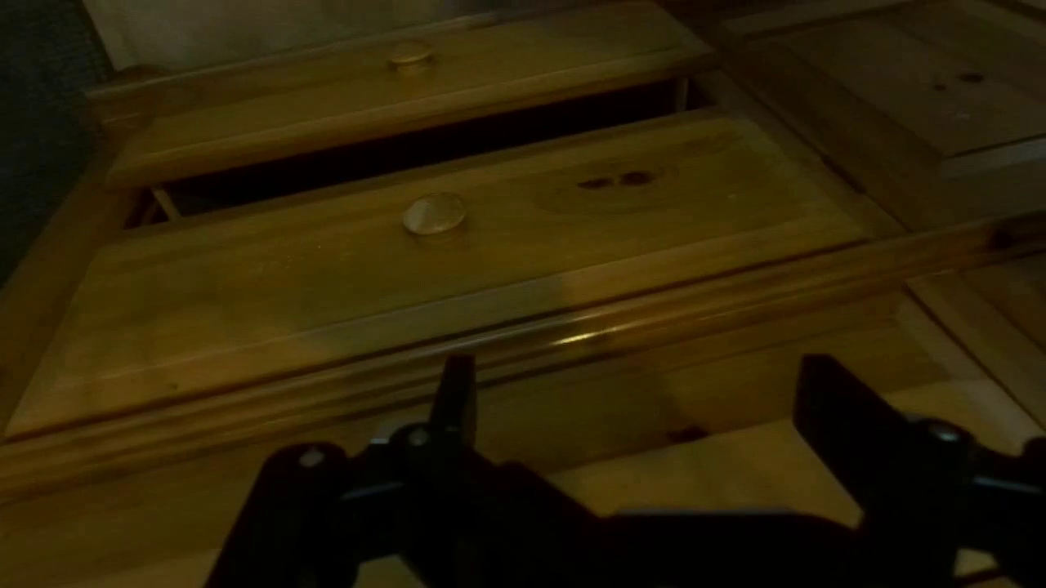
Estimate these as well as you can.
Input: With col = int(2 * x / width), which index would the topmost drawer at (266, 113) get, column 0 or column 1?
Output: column 0
Input: To get rid of the part of the topmost drawer at (266, 113) with a single half-width crop, which side should I cut away, right or left?
Output: left
